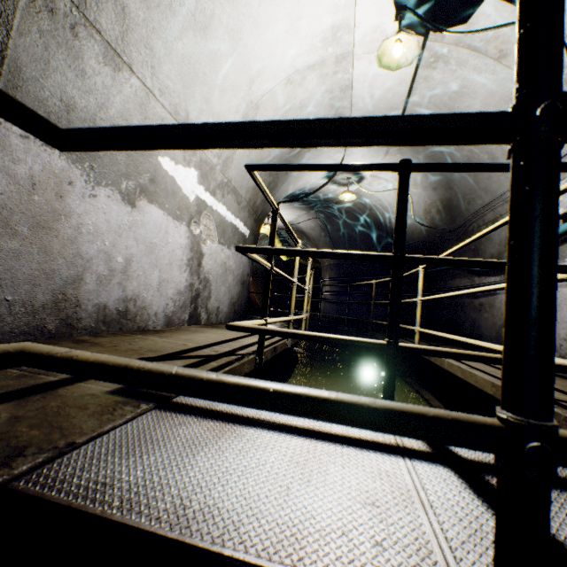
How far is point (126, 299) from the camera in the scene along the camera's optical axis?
272 centimetres

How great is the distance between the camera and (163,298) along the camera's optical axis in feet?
10.7

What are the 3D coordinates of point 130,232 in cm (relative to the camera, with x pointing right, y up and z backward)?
(-145, 48, -269)

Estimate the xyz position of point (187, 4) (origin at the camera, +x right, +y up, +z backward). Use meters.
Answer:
(-0.85, 2.46, -2.51)

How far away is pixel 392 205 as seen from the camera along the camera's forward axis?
7.63 meters

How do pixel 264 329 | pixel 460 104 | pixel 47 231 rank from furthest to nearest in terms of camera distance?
pixel 460 104
pixel 47 231
pixel 264 329

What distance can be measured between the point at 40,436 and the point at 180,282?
2938 millimetres

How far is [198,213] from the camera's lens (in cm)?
379

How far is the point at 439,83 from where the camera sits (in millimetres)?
4020

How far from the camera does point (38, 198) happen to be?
187 centimetres

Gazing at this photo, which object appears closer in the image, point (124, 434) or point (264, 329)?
point (124, 434)

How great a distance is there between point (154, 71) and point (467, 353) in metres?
3.30

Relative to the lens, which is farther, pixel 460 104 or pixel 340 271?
pixel 340 271

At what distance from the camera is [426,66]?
386cm

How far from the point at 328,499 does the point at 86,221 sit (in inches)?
98.0

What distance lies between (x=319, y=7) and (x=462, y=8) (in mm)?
1535

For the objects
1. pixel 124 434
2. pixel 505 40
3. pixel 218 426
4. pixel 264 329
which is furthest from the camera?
pixel 505 40

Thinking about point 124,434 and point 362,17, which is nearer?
point 124,434

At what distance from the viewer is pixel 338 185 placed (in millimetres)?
7602

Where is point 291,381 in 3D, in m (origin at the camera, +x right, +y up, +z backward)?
(0.14, -1.66, -4.82)

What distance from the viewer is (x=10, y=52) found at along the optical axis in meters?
1.46

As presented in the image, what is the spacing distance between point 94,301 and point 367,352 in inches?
256

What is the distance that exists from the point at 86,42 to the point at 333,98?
3.61m
